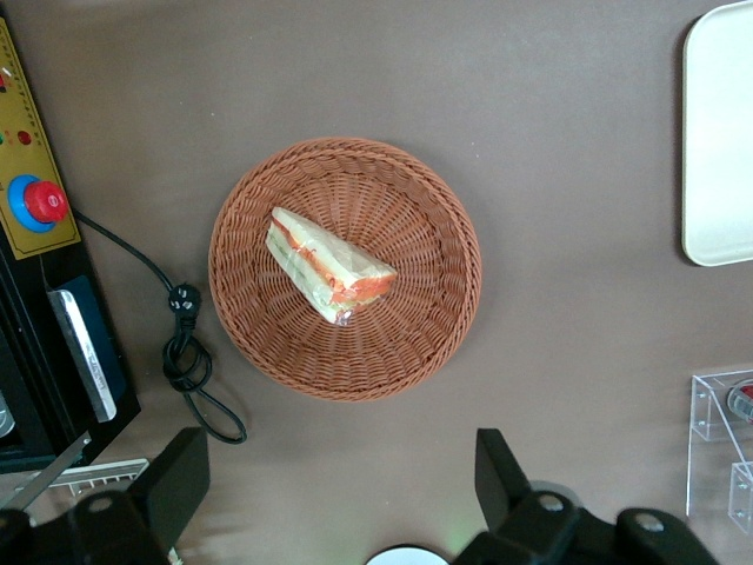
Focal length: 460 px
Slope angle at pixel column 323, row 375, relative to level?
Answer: 54 degrees
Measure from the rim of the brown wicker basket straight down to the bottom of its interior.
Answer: 41 mm
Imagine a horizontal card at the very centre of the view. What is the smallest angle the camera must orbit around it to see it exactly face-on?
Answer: 16 degrees
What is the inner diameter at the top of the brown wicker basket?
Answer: 275 mm
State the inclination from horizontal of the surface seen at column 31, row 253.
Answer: 89 degrees
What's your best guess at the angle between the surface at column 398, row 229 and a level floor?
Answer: 5 degrees
